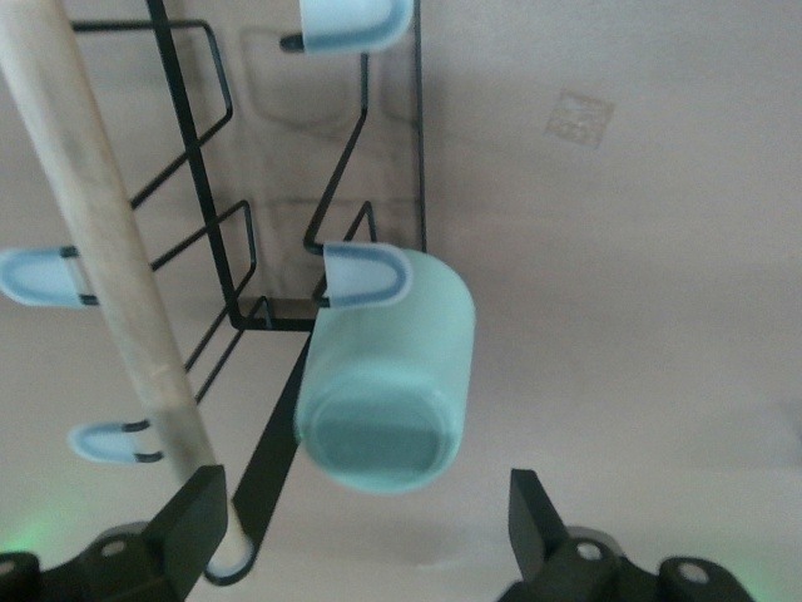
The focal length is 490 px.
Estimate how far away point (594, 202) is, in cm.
27.1
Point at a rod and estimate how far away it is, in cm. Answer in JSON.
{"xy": [40, 55], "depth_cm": 9.2}
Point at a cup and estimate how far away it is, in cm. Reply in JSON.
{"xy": [380, 413], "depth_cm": 17.1}
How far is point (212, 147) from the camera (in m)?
0.27
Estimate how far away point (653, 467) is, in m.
0.37
